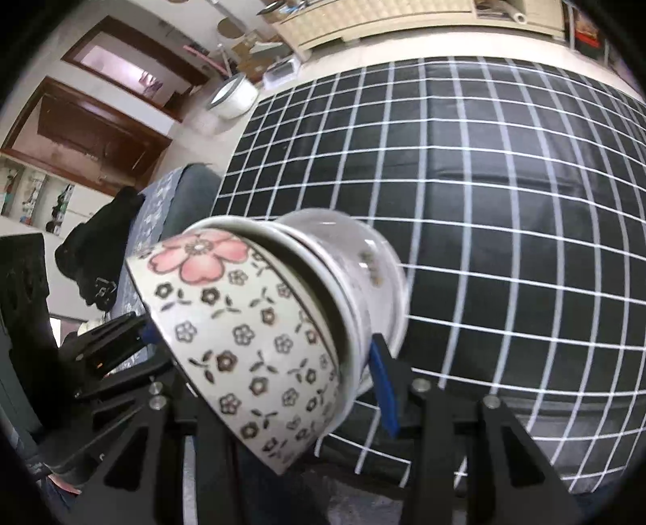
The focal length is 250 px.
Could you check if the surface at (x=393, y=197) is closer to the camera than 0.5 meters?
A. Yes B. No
A.
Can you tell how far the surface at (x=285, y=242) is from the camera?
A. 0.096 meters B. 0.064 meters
A.
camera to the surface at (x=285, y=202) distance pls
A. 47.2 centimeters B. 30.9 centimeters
B.
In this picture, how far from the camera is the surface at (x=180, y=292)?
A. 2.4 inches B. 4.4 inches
A.
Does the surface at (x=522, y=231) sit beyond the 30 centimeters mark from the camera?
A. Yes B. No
B.
